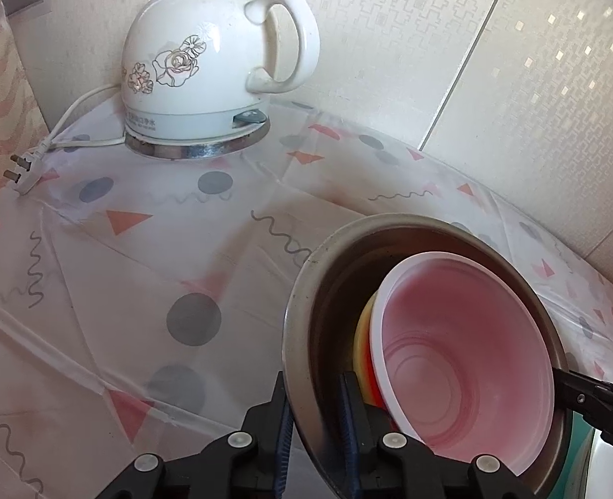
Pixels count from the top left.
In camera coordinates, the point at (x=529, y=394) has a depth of 12.0 centimeters.
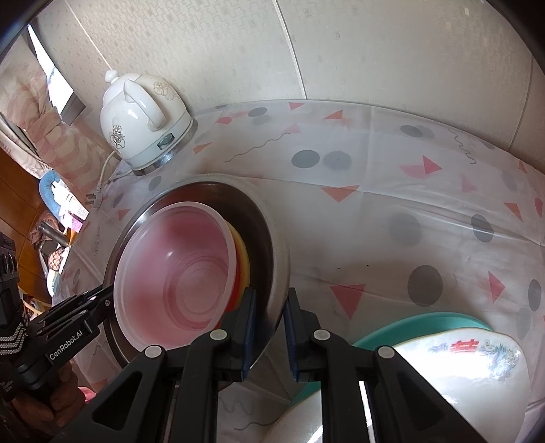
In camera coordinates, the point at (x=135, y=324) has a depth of 12.3 centimeters.
